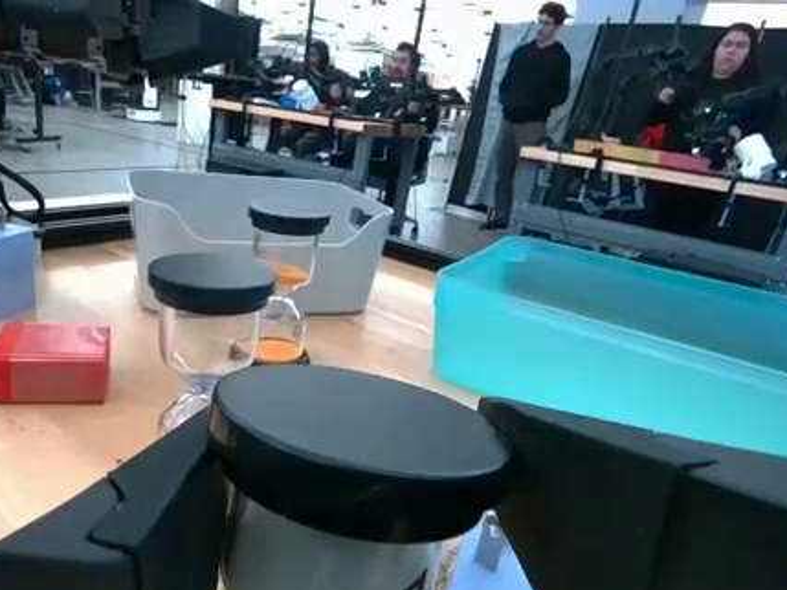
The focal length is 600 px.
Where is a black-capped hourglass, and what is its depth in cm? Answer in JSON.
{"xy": [351, 493], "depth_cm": 7.2}
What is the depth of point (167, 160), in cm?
515.1
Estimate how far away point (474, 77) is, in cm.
508.6
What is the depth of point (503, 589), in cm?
14.7
